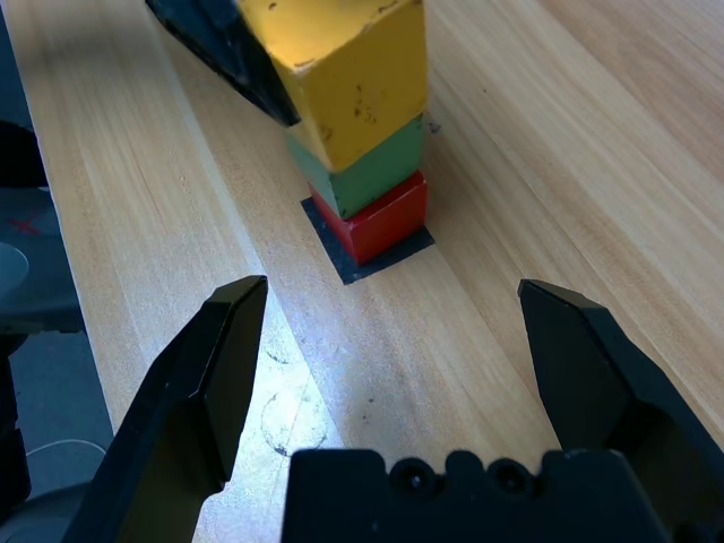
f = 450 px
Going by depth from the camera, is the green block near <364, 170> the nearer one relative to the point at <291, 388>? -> yep
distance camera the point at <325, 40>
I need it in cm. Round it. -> 11 cm
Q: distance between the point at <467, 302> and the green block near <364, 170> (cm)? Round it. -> 8 cm
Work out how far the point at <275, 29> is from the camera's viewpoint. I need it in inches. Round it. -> 4 in
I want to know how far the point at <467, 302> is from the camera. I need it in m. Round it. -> 0.21 m
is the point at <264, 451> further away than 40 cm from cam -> nope
